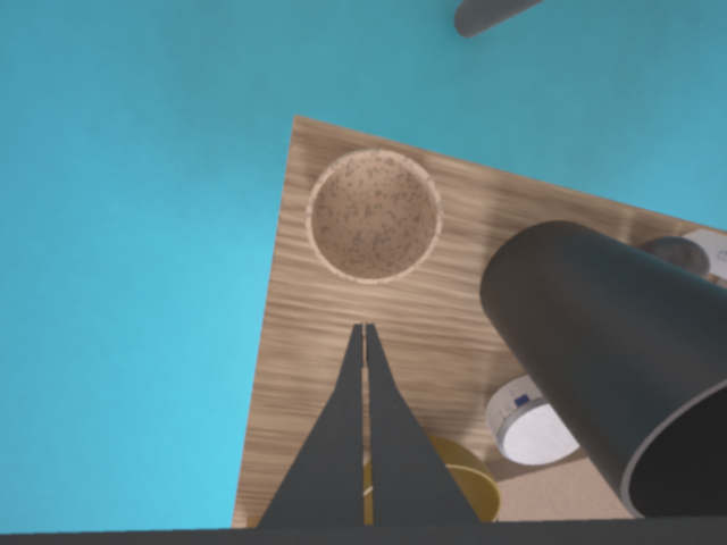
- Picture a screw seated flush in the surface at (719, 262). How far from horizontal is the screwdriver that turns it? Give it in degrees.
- 0 degrees.
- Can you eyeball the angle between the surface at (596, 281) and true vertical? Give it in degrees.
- 0 degrees.
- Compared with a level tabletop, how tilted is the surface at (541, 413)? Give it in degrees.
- 0 degrees.
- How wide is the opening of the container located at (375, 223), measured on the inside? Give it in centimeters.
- 7.2 cm.
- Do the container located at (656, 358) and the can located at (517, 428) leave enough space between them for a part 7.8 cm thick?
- No.
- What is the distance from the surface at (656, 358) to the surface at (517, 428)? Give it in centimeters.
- 18.3 cm.
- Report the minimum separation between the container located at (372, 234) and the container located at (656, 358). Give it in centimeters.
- 6.1 cm.
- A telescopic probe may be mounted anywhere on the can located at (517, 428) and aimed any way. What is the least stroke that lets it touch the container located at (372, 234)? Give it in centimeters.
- 16.5 cm.
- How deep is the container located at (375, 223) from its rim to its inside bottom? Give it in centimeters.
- 2.9 cm.
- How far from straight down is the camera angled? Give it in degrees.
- 26 degrees.
